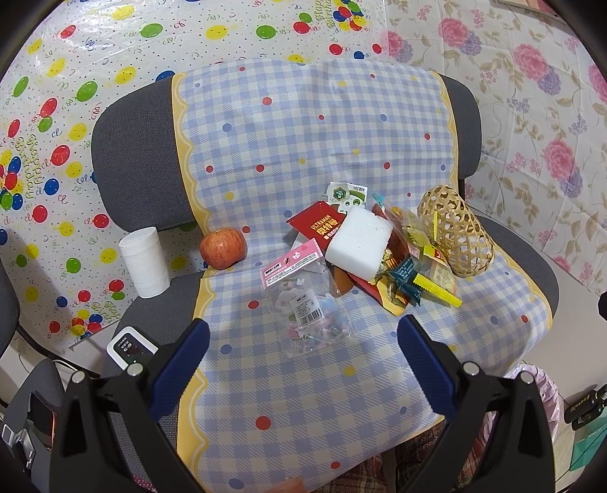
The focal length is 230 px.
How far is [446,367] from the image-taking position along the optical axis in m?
0.063

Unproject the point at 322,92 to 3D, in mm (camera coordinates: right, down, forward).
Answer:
(34, -270, 346)

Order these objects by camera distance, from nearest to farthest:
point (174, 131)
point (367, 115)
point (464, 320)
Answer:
point (464, 320) → point (174, 131) → point (367, 115)

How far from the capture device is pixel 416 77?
1.217 feet

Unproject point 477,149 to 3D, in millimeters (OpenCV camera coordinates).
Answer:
(444, -255, 437)

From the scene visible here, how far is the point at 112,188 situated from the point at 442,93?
2.319ft

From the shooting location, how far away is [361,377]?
8.18 inches

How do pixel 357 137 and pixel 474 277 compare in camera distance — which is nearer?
pixel 474 277

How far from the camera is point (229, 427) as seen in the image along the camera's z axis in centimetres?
17.4

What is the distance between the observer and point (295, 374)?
0.730ft

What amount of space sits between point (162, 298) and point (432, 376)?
15.35 inches

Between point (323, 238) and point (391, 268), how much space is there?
10.5 cm

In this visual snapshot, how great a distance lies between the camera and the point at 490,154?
1.584ft

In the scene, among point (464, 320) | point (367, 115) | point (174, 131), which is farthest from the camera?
point (367, 115)

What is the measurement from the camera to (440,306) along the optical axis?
0.264 meters

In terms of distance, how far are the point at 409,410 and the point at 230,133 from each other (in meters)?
0.436

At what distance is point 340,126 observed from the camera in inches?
14.80

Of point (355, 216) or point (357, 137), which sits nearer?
point (355, 216)

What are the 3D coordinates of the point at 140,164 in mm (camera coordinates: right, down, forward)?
(-272, -141, 305)

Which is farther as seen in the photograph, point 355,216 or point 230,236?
point 230,236

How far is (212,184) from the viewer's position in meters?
0.355

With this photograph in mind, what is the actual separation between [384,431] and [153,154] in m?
0.484

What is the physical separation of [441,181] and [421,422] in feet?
1.612
